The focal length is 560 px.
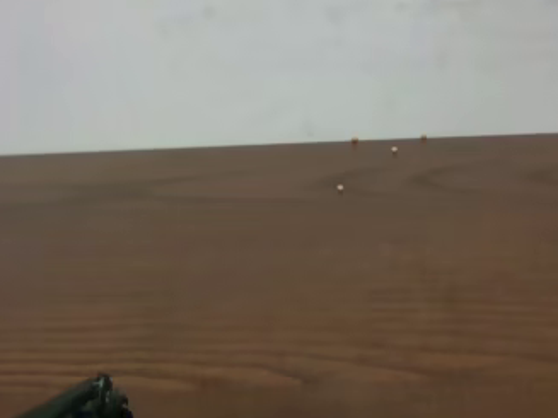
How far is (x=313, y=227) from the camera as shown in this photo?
462 mm

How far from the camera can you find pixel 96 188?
575 millimetres

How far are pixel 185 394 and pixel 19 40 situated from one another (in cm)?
44.8

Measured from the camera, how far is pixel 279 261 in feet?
1.398

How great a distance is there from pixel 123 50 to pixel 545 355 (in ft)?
1.626

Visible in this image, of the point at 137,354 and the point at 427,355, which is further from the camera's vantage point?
the point at 137,354

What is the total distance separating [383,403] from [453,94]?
0.383m

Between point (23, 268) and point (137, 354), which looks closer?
point (137, 354)

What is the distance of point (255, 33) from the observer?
0.573 metres

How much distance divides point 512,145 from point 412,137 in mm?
110

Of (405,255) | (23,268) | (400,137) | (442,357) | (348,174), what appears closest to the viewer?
(442,357)

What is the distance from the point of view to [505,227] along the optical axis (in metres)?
0.426

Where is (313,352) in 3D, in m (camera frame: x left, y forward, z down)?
(-0.022, 0.337, 0.087)

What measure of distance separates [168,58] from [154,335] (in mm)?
328

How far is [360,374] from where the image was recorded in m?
0.316

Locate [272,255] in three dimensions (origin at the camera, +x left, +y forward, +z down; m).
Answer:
(0.003, 0.434, 0.036)

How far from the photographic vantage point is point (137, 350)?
360 mm

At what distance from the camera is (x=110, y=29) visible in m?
0.592

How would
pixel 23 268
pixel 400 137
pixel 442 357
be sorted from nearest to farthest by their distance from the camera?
pixel 442 357, pixel 23 268, pixel 400 137

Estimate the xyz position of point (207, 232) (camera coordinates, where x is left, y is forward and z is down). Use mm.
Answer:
(56, 475, 20)

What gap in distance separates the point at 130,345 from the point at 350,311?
0.140 meters

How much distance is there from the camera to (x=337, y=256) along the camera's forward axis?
0.421 meters

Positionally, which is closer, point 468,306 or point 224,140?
point 468,306
